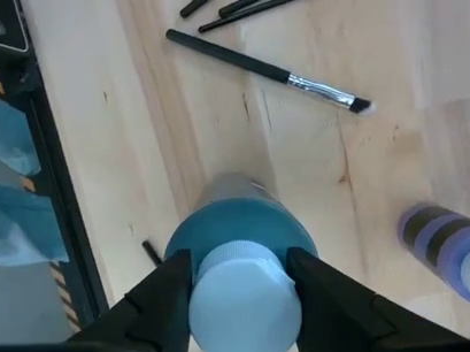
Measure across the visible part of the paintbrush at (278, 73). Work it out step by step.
True size ≈ 13.5 cm
Edges: (168, 31), (371, 110)
Size in pixels = sqrt((371 - 168)^2 + (110 - 31)^2) = 218 px
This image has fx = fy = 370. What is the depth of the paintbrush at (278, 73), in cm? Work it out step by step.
Distance = focal length * true size / size in pixels = 370 * 13.5 / 218 = 22.9 cm
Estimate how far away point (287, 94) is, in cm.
23.3
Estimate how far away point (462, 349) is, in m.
0.042
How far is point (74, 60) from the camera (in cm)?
25.4
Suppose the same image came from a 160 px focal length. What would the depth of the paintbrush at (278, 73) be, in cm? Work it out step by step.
Distance = focal length * true size / size in pixels = 160 * 13.5 / 218 = 9.9 cm
